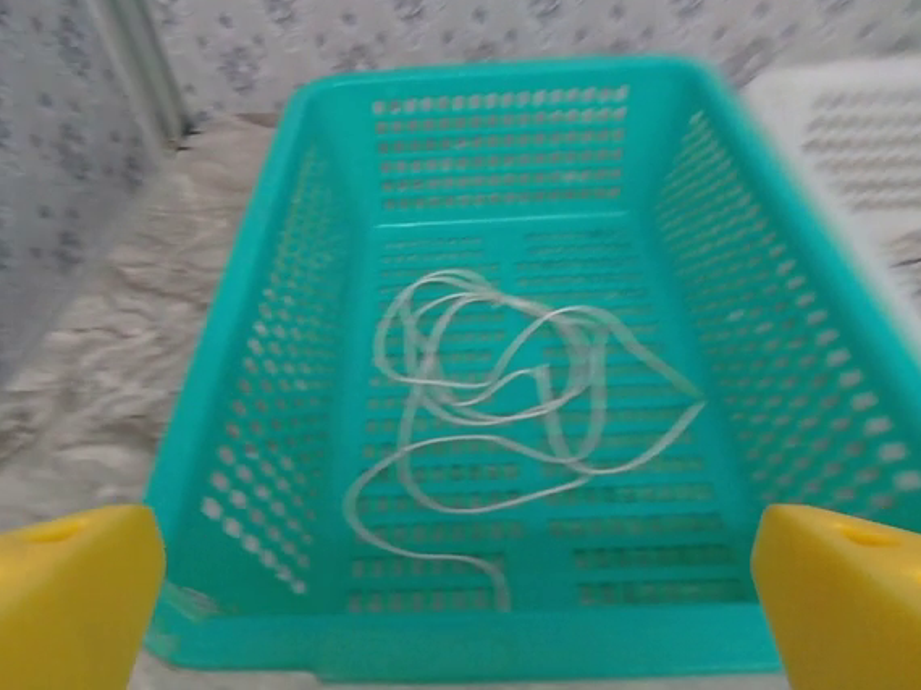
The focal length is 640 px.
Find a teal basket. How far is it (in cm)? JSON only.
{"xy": [618, 185], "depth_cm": 43.7}
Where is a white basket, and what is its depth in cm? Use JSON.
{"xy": [865, 128], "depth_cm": 38.6}
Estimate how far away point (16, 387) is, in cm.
37.6
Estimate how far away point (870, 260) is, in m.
0.254
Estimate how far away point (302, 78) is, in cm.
60.3
